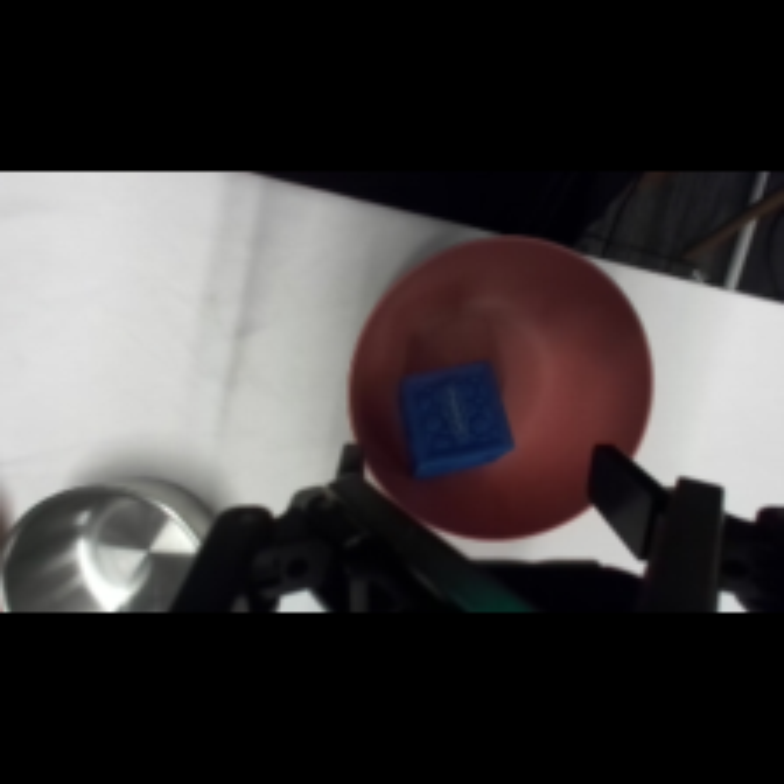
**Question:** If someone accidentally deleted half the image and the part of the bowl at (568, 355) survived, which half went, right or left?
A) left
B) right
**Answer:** A

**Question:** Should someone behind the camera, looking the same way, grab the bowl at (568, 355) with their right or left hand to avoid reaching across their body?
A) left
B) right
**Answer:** B

